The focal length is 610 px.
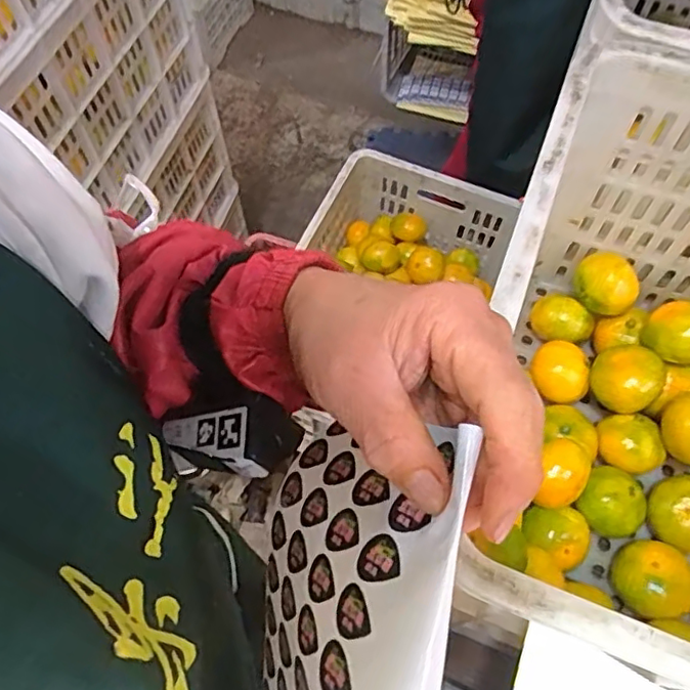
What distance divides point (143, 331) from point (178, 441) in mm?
54

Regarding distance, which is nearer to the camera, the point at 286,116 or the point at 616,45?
the point at 616,45

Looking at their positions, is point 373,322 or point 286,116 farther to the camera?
point 286,116

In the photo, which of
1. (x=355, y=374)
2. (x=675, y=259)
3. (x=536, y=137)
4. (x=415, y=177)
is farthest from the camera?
(x=415, y=177)

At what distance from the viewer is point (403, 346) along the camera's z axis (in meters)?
0.21

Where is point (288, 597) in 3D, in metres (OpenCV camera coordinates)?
(-0.024, 0.106, 0.256)

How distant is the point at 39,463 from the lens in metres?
0.19

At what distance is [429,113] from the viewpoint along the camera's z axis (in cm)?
202.4

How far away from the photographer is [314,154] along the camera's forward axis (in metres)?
1.95

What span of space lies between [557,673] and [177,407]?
0.836ft

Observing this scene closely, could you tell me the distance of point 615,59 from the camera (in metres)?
0.46

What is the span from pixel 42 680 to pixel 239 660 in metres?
0.20

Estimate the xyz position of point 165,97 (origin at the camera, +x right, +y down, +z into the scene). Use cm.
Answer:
(-30.5, -42.0, 103.1)

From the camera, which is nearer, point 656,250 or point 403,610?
point 403,610

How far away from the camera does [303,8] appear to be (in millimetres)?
2371

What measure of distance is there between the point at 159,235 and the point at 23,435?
0.16 metres

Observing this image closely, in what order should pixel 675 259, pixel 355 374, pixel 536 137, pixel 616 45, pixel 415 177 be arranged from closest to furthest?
1. pixel 355 374
2. pixel 616 45
3. pixel 675 259
4. pixel 536 137
5. pixel 415 177

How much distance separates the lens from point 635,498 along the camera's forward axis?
1.803 feet

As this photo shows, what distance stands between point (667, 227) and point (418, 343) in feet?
1.57

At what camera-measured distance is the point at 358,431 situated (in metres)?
0.21

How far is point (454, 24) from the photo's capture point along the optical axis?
1.65 metres

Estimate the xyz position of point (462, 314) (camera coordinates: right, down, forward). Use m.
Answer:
(0.038, -0.010, 0.199)

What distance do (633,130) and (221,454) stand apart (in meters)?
0.45
